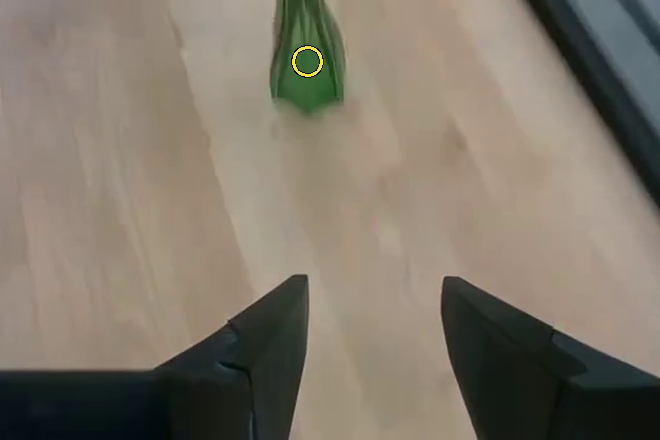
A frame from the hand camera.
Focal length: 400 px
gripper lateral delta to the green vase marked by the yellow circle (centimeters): 3.6 left
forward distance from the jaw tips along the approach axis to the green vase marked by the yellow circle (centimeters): 20.5
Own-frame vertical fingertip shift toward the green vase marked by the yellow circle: up
